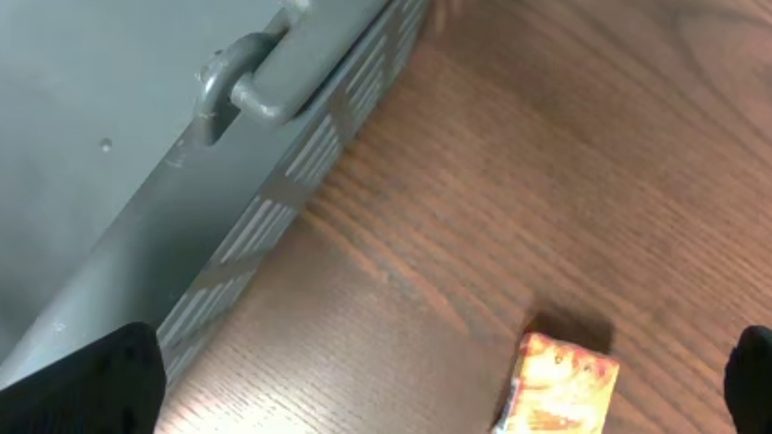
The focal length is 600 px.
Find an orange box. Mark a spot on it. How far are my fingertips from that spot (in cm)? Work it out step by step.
Where the fingertips would meet: pixel (435, 360), depth ≈ 9.5 cm
Orange box: pixel (548, 431), depth ≈ 32.2 cm
Ahead = object depth - fingertip depth = 32.2 - 9.5 = 22.7 cm
Right of the fingertips ≈ 5.9 cm
Down from the fingertips ≈ 11.9 cm
Straight-line distance = √(ahead² + right² + down²) = √(22.7² + 5.9² + 11.9²) = 26.3 cm
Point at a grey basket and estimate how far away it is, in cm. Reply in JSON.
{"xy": [131, 37], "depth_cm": 37.6}
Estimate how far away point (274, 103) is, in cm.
15.5
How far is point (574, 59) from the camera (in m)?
0.399
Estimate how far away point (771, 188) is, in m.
0.390
